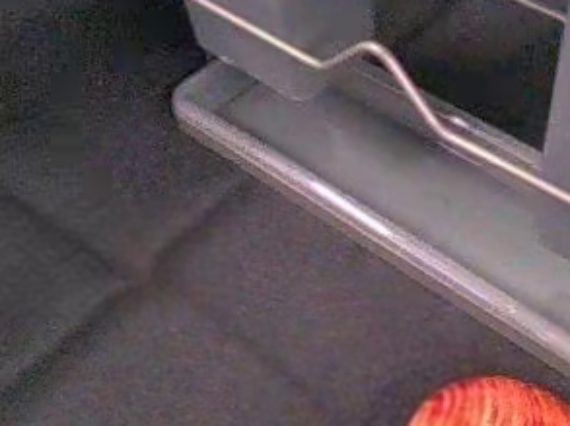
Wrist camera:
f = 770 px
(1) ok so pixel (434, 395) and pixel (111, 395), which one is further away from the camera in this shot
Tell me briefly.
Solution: Probably pixel (111, 395).
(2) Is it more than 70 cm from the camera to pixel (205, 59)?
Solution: No.
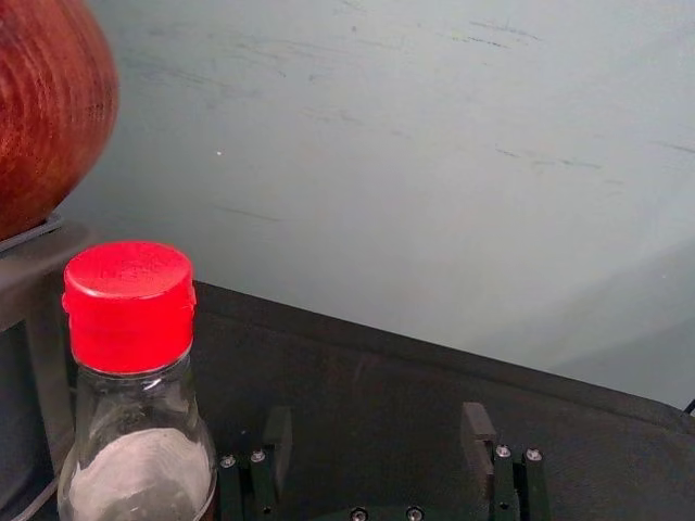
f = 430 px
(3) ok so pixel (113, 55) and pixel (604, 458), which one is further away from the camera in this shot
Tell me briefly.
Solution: Probably pixel (113, 55).
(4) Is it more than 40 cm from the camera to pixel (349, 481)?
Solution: No.
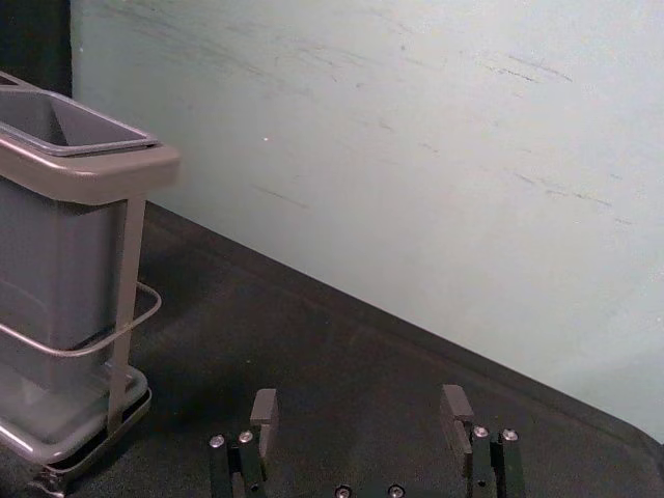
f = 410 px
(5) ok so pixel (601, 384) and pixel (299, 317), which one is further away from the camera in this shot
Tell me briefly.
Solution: Probably pixel (601, 384).
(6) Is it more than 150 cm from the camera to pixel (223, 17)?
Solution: No.
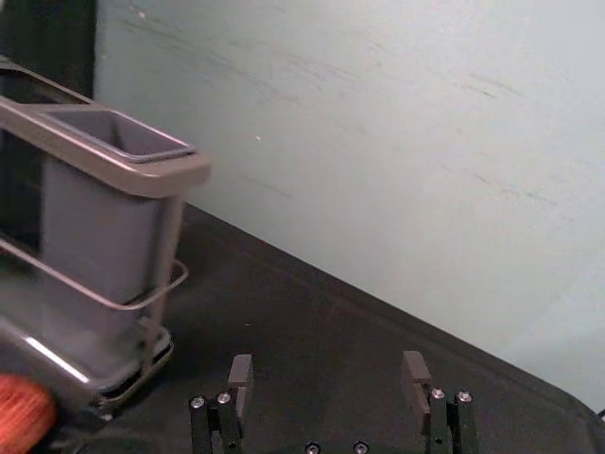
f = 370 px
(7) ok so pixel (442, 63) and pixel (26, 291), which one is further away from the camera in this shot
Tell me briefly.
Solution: Probably pixel (442, 63).
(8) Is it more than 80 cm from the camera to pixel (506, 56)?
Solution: No.
